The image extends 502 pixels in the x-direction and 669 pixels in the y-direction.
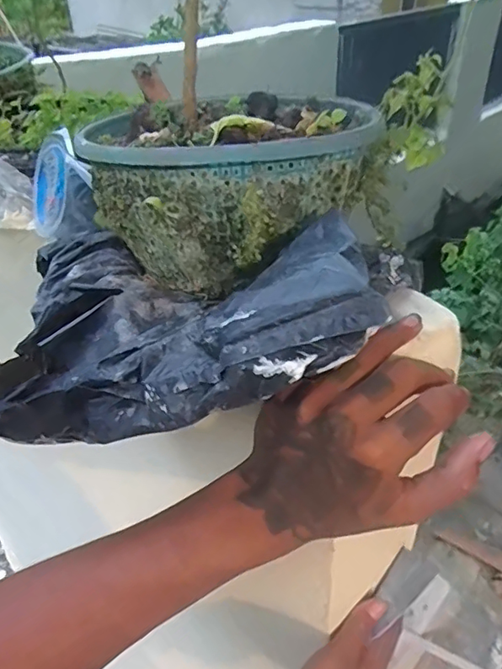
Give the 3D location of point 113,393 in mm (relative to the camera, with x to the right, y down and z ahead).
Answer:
(-71, 31, 276)

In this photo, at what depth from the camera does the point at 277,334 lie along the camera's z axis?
224 mm

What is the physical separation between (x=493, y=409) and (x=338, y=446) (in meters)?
1.20

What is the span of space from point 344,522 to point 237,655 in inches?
42.26

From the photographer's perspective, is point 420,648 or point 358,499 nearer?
point 358,499

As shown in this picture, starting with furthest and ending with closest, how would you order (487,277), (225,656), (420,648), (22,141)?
(487,277) → (225,656) → (420,648) → (22,141)

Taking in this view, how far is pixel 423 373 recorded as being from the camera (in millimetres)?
276

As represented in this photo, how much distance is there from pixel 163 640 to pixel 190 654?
0.218 feet

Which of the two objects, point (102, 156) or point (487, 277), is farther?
point (487, 277)

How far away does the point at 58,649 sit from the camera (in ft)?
0.98

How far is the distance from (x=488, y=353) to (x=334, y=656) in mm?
1202

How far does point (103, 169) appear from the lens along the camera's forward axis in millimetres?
298

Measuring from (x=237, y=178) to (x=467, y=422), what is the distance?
1.24 m

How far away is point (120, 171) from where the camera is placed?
0.962 ft

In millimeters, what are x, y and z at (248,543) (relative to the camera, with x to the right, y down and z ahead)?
(-1, 115, 294)

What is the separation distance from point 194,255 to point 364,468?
0.15 metres

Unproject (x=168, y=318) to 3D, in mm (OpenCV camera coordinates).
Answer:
(-49, -9, 312)

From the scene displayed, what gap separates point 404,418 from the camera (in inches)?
10.07

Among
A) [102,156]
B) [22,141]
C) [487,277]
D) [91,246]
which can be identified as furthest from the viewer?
[487,277]

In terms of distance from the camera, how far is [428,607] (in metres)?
1.11

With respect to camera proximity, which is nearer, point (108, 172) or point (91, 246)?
point (108, 172)

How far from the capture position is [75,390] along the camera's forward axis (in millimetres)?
275

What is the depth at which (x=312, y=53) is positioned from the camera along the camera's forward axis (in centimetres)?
189.9
